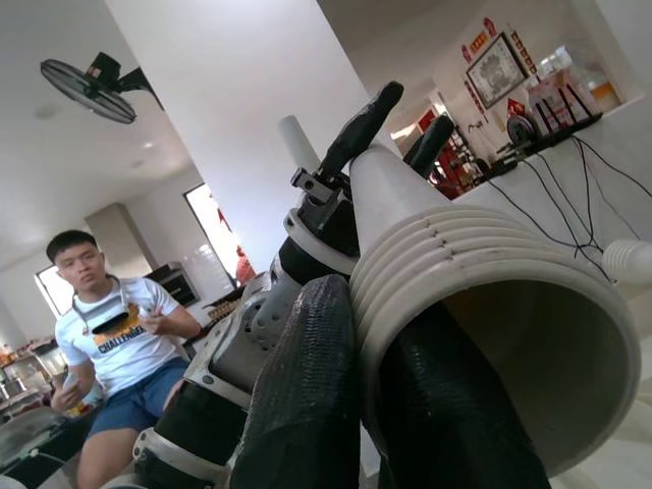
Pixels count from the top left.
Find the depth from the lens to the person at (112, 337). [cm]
139.9 cm
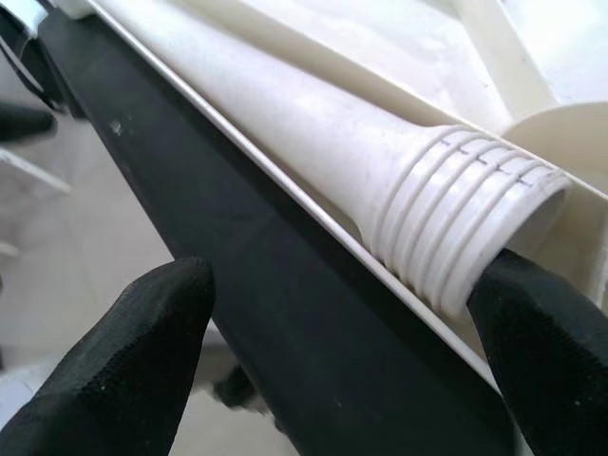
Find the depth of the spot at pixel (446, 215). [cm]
8.2 cm
